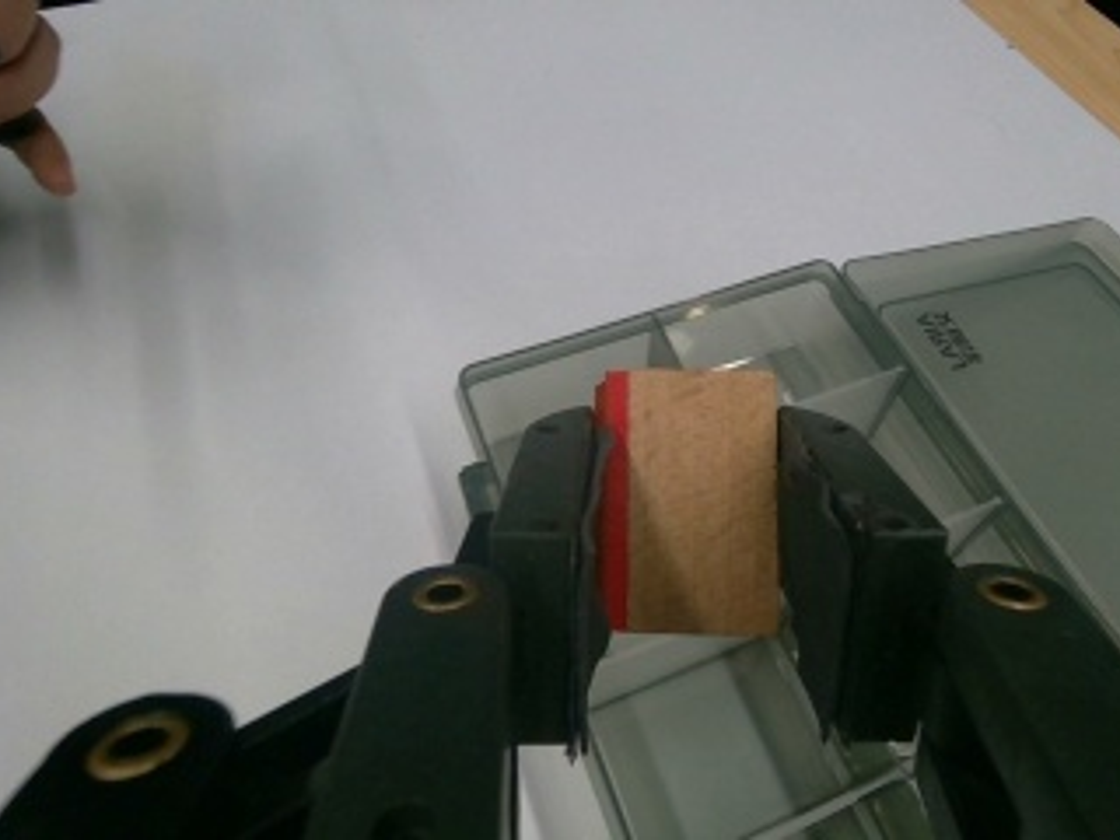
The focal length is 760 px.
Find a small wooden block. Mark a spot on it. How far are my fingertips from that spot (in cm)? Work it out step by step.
Where the fingertips would meet: at (682, 464), depth ≈ 11.2 cm
Small wooden block: at (687, 540), depth ≈ 9.1 cm
Forward = object depth - fingertip depth = 9.1 - 11.2 = -2.1 cm
Right of the fingertips ≈ -0.1 cm
Down from the fingertips ≈ 0.8 cm
Total distance = sqrt(forward^2 + right^2 + down^2) = sqrt((-2.1)^2 + (-0.1)^2 + 0.8^2) = 2.2 cm
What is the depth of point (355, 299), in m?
0.30
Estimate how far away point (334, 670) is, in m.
0.22
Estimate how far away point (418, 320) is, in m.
0.29
